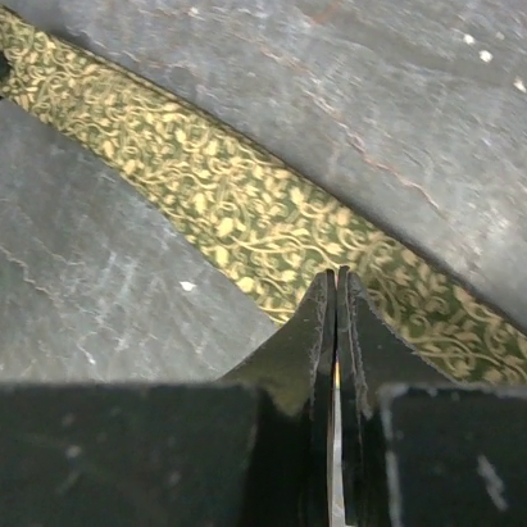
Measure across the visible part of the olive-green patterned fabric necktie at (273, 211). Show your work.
True span: about 4.2 cm
Endpoints: (228, 276), (298, 175)
Apparent span = sqrt((298 - 228)^2 + (276 - 175)^2) = 123 px
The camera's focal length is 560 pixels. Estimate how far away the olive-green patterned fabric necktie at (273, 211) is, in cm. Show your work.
Depth = focal length * true span / apparent span = 560 * 4.2 / 123 = 19.1 cm
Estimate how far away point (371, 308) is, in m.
0.11
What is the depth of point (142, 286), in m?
0.22
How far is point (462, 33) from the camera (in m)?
0.16
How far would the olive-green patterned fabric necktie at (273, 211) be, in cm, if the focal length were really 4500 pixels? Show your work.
Depth = focal length * true span / apparent span = 4500 * 4.2 / 123 = 153.7 cm
